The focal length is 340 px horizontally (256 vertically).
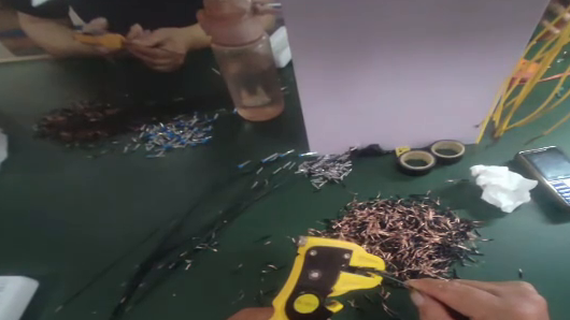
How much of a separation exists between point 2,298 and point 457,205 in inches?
21.16

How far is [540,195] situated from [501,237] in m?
0.09

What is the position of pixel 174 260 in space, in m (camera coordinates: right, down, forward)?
(-0.133, 0.157, 0.395)

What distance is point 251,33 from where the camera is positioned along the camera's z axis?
0.52 metres

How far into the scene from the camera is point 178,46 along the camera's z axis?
720mm

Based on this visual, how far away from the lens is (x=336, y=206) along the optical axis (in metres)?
0.43

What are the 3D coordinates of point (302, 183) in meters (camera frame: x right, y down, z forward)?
(0.025, 0.042, 0.468)

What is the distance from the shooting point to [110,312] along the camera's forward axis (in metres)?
0.35

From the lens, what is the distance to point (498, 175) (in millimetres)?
398

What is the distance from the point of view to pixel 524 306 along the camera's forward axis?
0.546 feet

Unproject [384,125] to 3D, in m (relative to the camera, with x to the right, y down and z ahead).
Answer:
(0.131, -0.056, 0.473)

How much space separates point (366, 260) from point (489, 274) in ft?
0.61

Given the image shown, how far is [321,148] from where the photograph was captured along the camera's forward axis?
50.1 centimetres

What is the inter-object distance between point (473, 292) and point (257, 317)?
15.5 centimetres

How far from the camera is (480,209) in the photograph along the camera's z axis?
382 millimetres

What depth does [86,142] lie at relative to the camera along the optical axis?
0.64 metres
